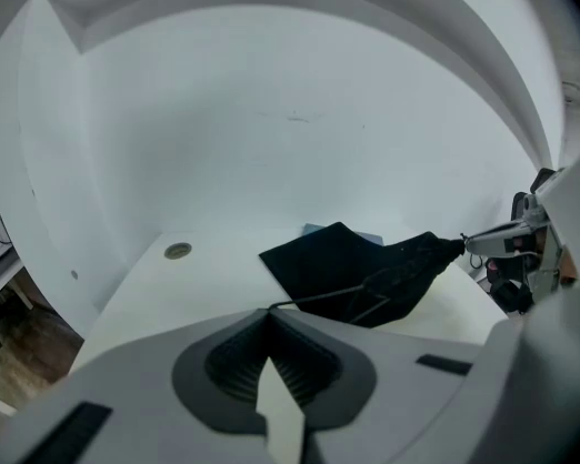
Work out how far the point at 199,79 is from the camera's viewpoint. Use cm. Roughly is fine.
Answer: 24 cm.
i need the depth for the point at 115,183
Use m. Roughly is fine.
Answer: 0.29 m.
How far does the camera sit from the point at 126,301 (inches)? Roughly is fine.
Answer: 8 in.
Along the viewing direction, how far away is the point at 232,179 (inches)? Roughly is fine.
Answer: 14 in.
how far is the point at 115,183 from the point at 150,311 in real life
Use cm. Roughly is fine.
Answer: 35 cm.
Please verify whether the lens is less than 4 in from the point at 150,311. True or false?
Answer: False.
